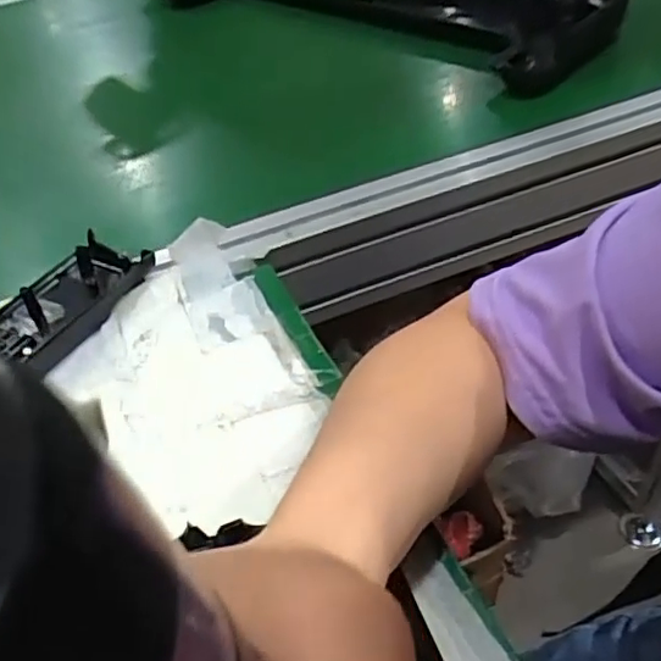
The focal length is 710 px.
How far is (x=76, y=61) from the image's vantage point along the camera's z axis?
908 millimetres

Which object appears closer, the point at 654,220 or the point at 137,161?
the point at 654,220

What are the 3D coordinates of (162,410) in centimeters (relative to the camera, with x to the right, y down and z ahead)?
(-9.3, 4.5, 39.0)

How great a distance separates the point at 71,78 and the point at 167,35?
6.85 inches

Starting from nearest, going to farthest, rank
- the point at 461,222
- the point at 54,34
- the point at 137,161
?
the point at 461,222 < the point at 137,161 < the point at 54,34

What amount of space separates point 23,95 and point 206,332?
0.698 meters

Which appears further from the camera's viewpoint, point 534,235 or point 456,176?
point 534,235

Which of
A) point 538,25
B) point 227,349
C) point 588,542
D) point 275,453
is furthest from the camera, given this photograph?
point 588,542

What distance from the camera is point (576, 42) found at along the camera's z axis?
610 mm

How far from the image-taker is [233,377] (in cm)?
40.3

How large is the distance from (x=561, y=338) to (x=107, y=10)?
2.473ft

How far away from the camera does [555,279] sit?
315 millimetres

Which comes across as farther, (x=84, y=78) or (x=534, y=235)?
(x=84, y=78)

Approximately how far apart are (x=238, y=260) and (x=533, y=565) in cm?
88.6

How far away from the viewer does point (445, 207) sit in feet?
1.781

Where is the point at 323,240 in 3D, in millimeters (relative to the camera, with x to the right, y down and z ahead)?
(-5, -62, 518)

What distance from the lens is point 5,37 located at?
2.954 ft

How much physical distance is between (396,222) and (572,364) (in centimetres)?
25.7

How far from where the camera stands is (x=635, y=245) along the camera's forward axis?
11.34 inches

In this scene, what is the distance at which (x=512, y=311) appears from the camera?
1.047 feet

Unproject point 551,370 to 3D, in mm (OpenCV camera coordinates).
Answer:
(94, 18, 304)

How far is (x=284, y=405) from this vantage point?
1.278 ft

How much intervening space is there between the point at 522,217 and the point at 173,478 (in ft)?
1.194
